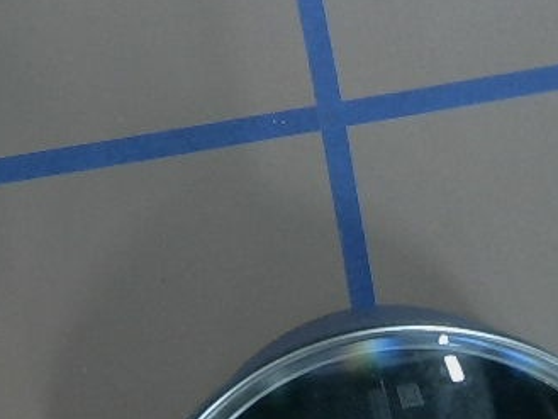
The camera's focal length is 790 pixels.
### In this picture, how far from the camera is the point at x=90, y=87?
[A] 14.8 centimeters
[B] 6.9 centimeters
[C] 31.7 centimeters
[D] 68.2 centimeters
[C]

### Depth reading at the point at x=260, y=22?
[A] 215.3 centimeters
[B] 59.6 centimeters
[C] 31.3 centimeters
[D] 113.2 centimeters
[C]

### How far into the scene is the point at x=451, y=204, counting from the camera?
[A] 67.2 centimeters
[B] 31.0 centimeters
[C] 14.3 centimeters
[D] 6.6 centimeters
[B]

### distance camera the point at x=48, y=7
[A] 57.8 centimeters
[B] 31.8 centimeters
[B]

